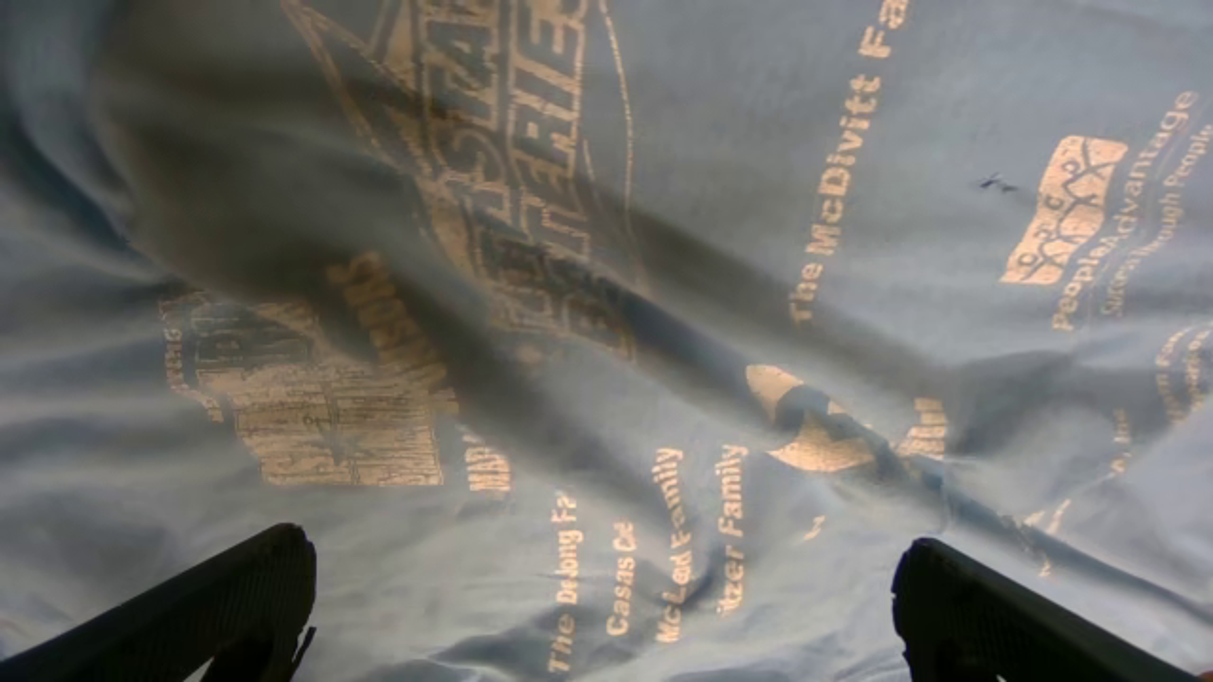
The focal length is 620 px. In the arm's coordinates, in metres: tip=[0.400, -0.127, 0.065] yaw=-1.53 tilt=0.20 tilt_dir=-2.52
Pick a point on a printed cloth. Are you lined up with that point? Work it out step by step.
Printed cloth: pixel (626, 324)
Going straight down, the gripper lands at: (574, 315)
Offset right in the image ≈ 0.013 m
Offset up in the image ≈ -0.004 m
Image right, in the arm's axes = (cos(yaw), sin(yaw)) = (cos(-1.53), sin(-1.53)) = (0.041, -0.999)
Image up, in the arm's axes = (-sin(yaw), cos(yaw)) = (0.999, 0.041)
Move = offset right × image right + offset up × image up = 0.013 × (0.041, -0.999) + (-0.004) × (0.999, 0.041) = (-0.003, -0.013) m
Target = tip + move = (0.400, -0.127) + (-0.003, -0.013) = (0.397, -0.140) m
Length of the move = √((-0.003)² + (-0.013)²) = 0.013 m
Lined up (within 0.02 m)? 0.013 < 0.02, so yes
